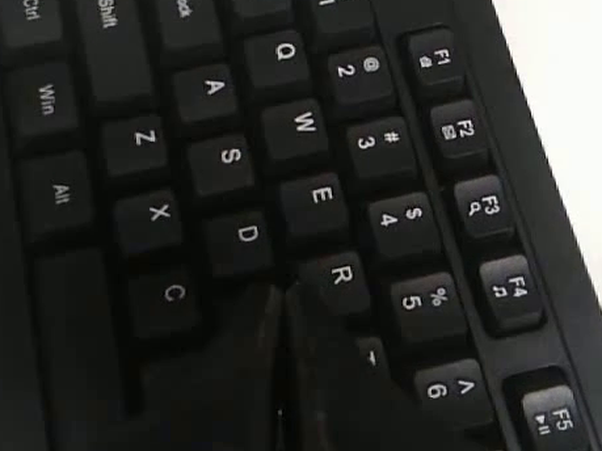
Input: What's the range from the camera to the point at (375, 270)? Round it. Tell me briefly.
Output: 15 centimetres from the camera.
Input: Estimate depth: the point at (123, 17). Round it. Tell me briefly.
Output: Approximately 16 centimetres.
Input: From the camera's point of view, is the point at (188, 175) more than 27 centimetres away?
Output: nope
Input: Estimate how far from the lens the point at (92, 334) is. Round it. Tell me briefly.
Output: 14 centimetres or so.
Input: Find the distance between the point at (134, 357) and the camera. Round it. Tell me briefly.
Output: Roughly 14 centimetres.
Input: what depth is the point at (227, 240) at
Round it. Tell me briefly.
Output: Estimated at 15 centimetres.
